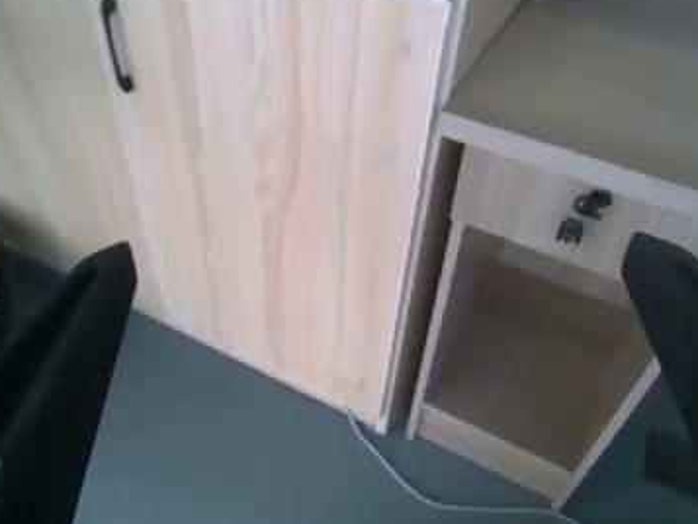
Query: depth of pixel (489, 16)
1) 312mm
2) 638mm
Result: 2) 638mm
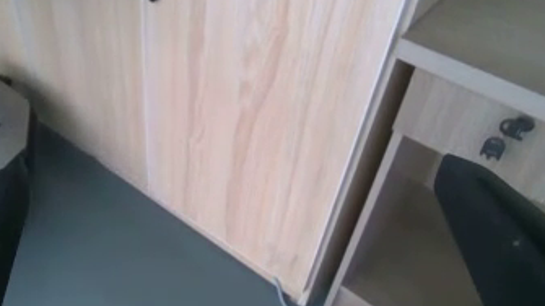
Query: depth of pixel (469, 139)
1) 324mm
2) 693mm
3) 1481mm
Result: 2) 693mm
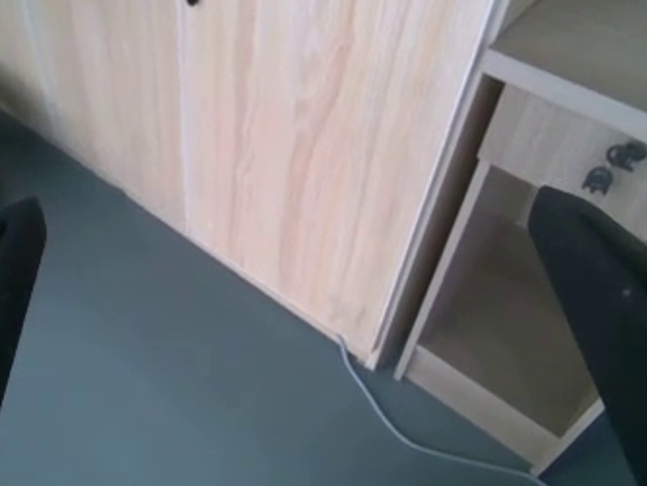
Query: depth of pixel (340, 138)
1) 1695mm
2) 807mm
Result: 2) 807mm
